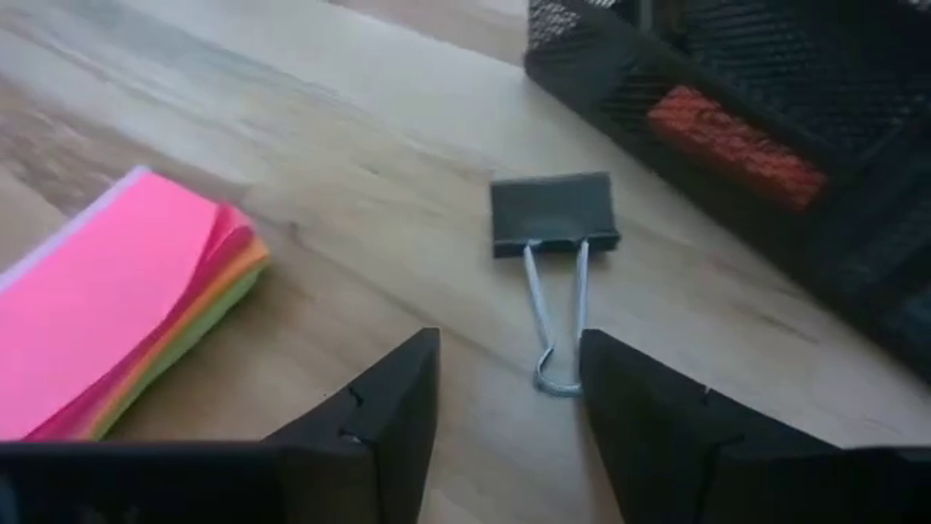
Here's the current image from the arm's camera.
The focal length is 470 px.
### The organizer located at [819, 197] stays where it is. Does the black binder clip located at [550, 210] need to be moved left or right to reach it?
right

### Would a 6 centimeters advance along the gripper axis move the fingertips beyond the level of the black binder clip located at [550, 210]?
Yep

